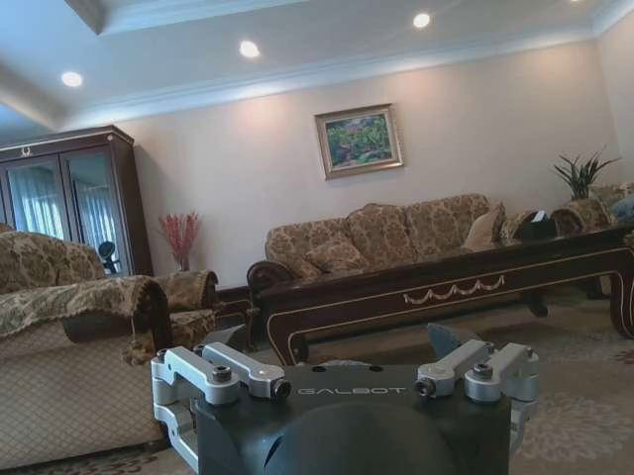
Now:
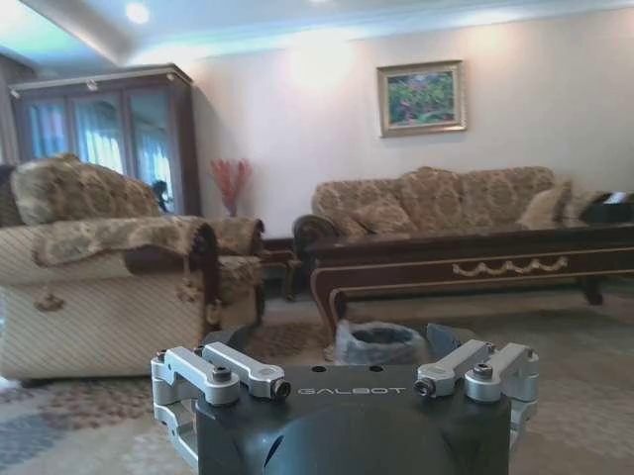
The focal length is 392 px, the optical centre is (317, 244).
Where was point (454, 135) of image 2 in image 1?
[393, 171]
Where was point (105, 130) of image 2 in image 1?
[43, 195]
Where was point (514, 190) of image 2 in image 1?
[455, 217]
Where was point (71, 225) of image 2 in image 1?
[5, 298]
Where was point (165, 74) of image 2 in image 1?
[105, 135]
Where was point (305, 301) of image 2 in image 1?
[266, 349]
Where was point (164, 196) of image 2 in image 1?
[113, 257]
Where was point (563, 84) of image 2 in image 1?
[483, 118]
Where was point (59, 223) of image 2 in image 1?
out of view
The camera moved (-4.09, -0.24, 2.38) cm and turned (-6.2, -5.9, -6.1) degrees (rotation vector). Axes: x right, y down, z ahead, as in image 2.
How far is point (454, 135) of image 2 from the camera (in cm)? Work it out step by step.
In image 1: (393, 171)
Lens distortion: small
Without the rotation = (393, 171) rotated by (6.2, 5.9, 6.1) degrees = (449, 135)
Parallax in x = 449 - 454 = -5 px, too small to triangulate
Estimated depth ≈ 344.8 cm
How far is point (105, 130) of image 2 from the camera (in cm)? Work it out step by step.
In image 1: (43, 195)
Lens distortion: small
Without the rotation = (43, 195) rotated by (6.2, 5.9, 6.1) degrees = (102, 130)
Parallax in x = 102 - 105 = -3 px, too small to triangulate
Estimated depth ≈ 332.7 cm
